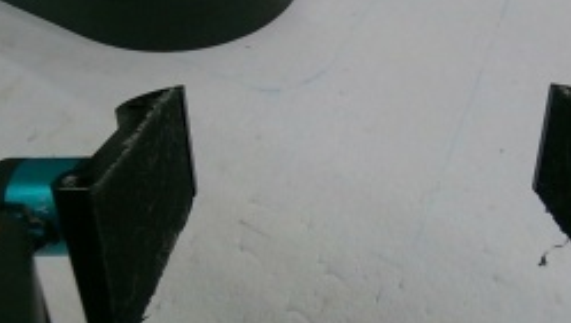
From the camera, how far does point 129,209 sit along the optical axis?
3.28 inches

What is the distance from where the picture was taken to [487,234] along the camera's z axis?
19.8 centimetres

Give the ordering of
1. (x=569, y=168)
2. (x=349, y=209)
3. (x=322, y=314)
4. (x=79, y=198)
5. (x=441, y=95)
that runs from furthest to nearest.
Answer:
(x=441, y=95)
(x=349, y=209)
(x=322, y=314)
(x=569, y=168)
(x=79, y=198)

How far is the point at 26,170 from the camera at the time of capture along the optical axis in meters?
0.088

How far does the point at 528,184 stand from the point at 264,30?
0.498 ft

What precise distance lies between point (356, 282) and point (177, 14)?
145 millimetres

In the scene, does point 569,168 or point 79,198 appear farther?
point 569,168

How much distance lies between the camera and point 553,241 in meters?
0.198

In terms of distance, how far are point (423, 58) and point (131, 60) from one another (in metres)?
0.148

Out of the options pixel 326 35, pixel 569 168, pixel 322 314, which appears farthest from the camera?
pixel 326 35

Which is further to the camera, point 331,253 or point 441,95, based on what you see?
point 441,95

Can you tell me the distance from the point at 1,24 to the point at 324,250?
0.653ft

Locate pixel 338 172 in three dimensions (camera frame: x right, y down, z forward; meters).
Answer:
(0.023, 0.005, 0.214)

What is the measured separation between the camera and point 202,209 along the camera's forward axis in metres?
0.201

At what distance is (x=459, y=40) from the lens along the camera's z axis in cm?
26.9

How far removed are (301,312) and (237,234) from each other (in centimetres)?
3.9

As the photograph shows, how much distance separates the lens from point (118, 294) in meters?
0.080

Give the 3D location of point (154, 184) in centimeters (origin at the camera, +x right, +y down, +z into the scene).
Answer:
(-2.3, 0.4, 9.3)

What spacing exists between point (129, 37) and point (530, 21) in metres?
0.226

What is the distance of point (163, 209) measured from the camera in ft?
0.316

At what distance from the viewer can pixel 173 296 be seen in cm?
18.0

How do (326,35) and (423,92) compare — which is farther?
(326,35)

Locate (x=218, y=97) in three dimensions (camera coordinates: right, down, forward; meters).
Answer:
(-0.030, -0.030, 0.236)
